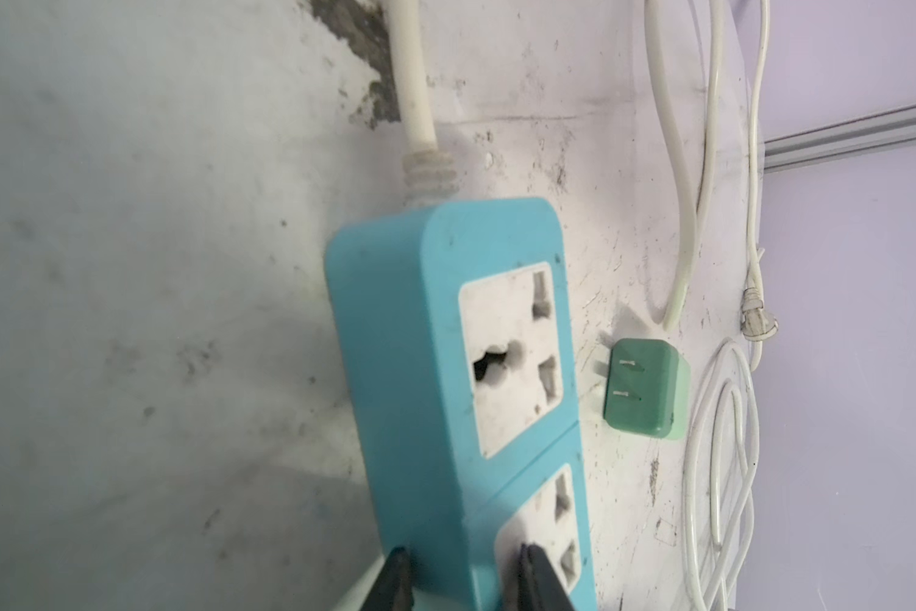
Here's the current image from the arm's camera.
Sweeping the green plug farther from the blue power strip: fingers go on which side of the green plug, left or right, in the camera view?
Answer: Left.
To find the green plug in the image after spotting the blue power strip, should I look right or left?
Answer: Right.
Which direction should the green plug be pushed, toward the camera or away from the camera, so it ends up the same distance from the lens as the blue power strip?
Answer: Toward the camera.
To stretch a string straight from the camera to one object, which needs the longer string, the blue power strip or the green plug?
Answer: The green plug.
